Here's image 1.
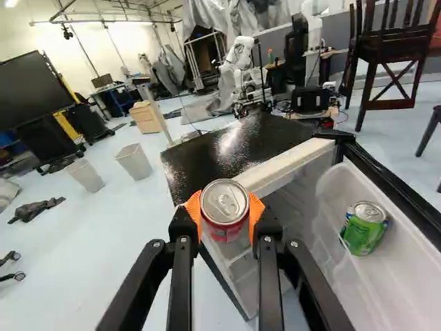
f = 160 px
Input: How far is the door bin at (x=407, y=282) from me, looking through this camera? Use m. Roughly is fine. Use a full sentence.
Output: The door bin at (x=407, y=282) appears at a camera distance of 0.27 m.
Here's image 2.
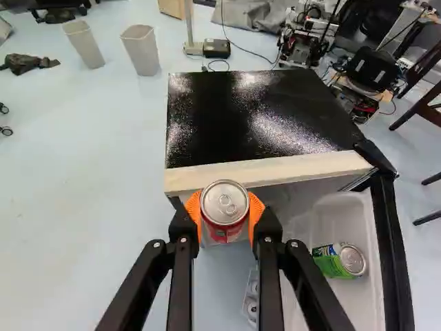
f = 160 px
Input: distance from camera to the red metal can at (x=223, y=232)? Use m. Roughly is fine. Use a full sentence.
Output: The distance between the lens and the red metal can at (x=223, y=232) is 0.17 m.
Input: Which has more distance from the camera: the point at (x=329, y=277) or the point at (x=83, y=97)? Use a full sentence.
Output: Comparing how far the point at (x=83, y=97) and the point at (x=329, y=277) are from the camera, the farther is the point at (x=83, y=97).
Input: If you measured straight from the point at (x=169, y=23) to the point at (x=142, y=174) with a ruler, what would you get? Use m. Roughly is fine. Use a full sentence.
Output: The 3D distance between the point at (x=169, y=23) and the point at (x=142, y=174) comes to 2.98 m.
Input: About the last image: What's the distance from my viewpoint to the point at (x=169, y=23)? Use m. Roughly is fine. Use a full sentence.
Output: The camera sees the point at (x=169, y=23) at a depth of 2.75 m.
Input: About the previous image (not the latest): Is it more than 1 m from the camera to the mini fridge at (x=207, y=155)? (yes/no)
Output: no
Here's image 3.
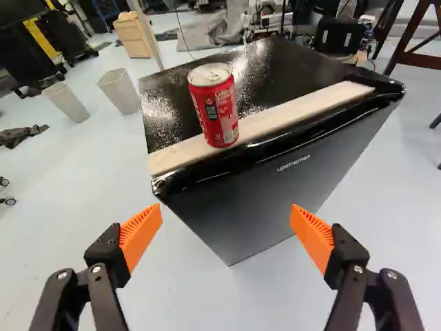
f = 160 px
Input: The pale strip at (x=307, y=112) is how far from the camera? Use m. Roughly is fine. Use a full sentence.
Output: The estimated depth of the pale strip at (x=307, y=112) from the camera is 0.29 m.
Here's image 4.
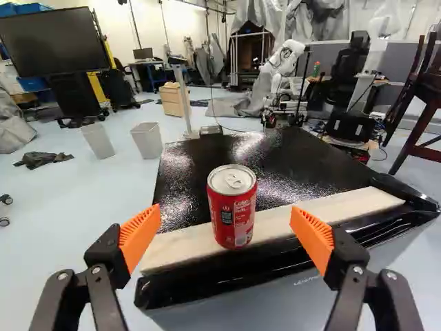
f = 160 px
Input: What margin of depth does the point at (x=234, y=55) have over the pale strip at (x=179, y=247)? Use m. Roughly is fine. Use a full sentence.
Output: Along the optical axis, the point at (x=234, y=55) is offset behind the pale strip at (x=179, y=247) by 4.53 m.
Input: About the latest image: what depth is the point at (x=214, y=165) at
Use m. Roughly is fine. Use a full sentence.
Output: From where the picture was taken, the point at (x=214, y=165) is about 0.41 m away.
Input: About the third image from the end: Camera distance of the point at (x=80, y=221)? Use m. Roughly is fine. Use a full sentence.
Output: The picture puts the point at (x=80, y=221) at a depth of 1.01 m.
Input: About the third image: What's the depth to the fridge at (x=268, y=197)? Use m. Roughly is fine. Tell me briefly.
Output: The fridge at (x=268, y=197) is at a depth of 0.38 m.
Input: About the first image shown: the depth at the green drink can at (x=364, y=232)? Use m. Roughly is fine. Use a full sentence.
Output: The depth of the green drink can at (x=364, y=232) is 0.31 m.
